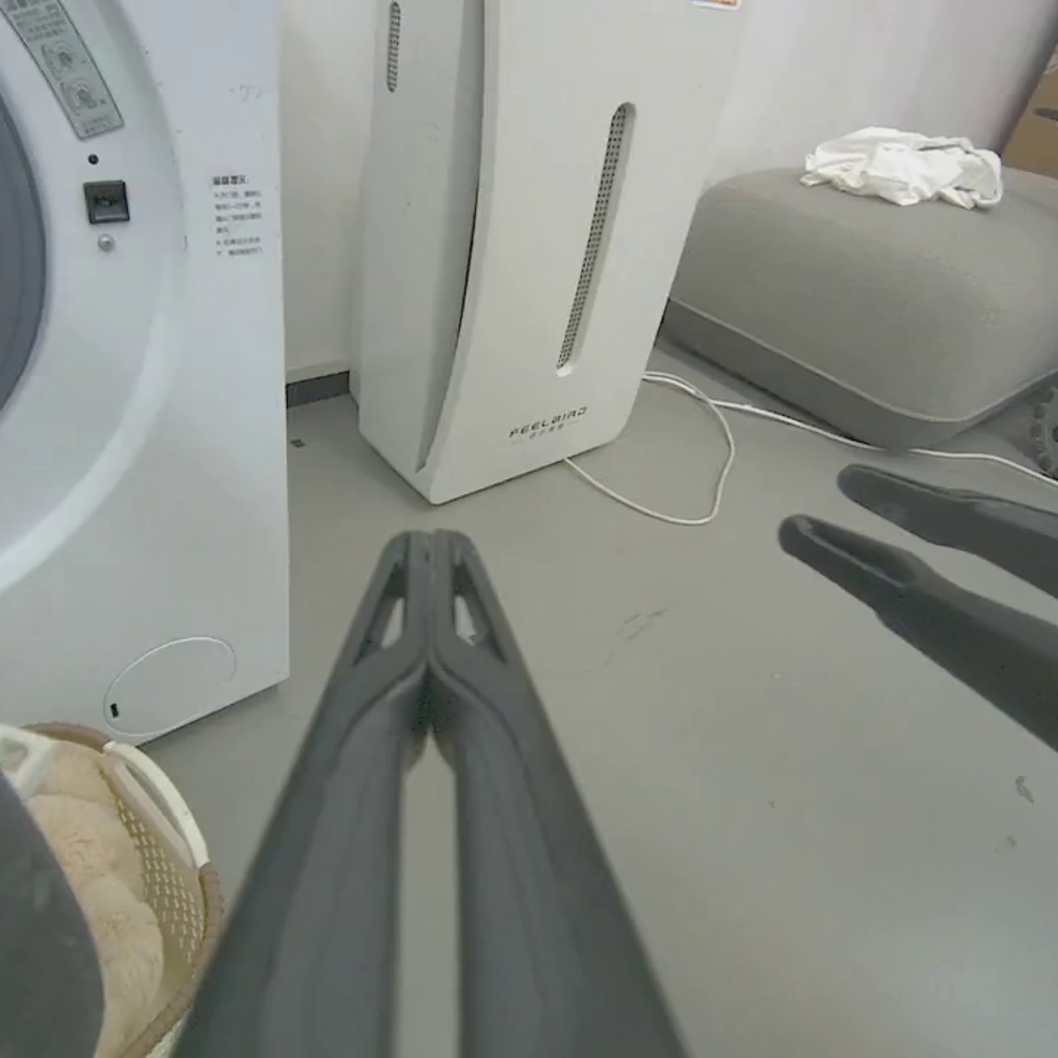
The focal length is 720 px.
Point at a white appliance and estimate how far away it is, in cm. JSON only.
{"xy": [551, 97], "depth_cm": 68.6}
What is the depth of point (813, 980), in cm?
55.6
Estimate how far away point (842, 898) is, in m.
0.610
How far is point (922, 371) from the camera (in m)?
1.140
